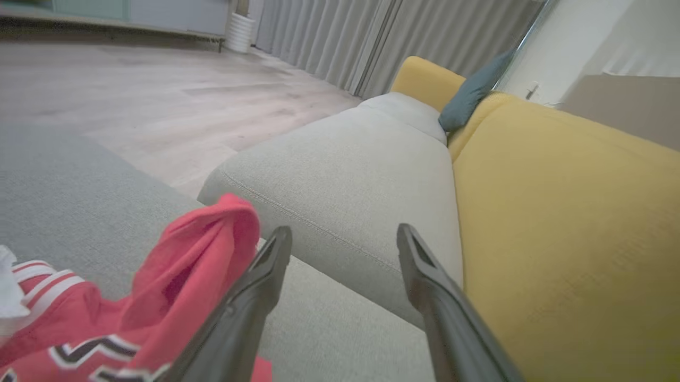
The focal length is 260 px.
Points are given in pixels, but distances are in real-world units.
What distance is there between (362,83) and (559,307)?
136.73 inches

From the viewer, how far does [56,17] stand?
4.521 feet

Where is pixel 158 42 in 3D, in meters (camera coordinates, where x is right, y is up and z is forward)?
(-1.554, 1.461, 2.172)

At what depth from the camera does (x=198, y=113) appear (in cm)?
139.0

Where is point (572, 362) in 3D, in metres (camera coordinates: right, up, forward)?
(0.328, -0.211, 0.353)

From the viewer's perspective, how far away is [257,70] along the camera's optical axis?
101.33 inches

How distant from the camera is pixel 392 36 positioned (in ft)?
9.89

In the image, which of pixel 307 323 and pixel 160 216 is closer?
pixel 307 323

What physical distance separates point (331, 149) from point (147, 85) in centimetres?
142.4

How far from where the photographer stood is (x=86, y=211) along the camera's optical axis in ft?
0.92

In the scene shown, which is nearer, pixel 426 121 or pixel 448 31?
pixel 426 121

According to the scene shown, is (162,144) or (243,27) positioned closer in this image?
(162,144)

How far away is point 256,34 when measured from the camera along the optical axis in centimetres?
350.2

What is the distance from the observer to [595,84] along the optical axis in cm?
107.1

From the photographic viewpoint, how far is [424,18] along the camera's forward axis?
284.7cm

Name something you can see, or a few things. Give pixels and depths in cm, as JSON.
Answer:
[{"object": "yellow backrest", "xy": [558, 212], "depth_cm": 40.3}]

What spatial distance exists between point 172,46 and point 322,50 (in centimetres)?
176.9

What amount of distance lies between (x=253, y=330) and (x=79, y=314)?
0.18 meters
